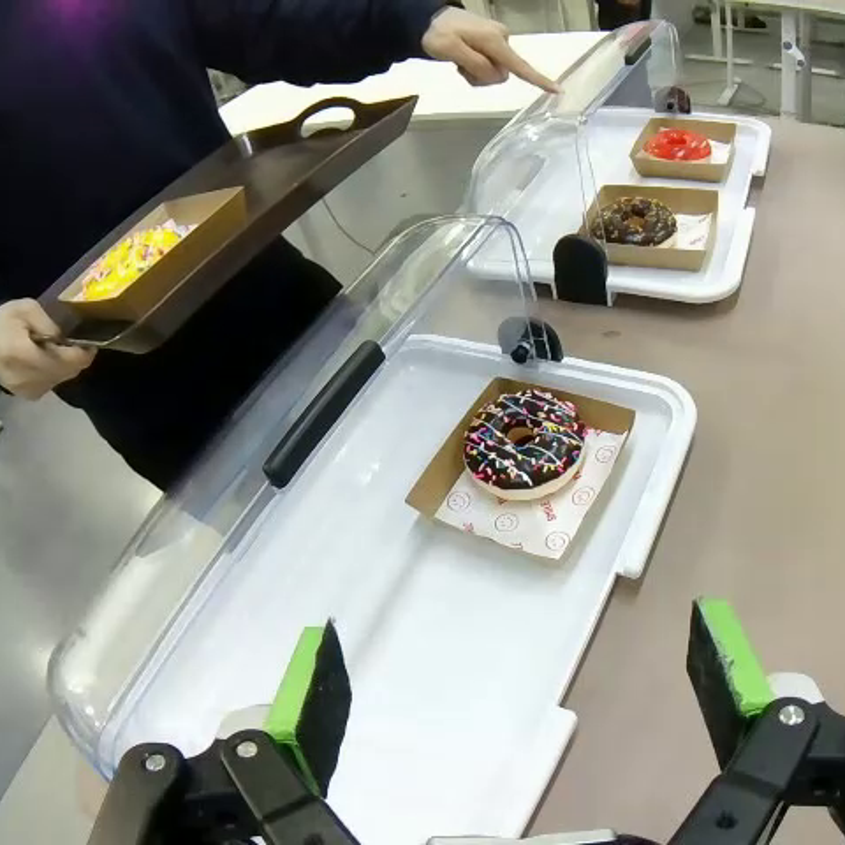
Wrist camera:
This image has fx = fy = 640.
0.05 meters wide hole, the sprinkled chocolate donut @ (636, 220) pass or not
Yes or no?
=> No.
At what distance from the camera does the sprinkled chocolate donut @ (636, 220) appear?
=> 0.660 meters.
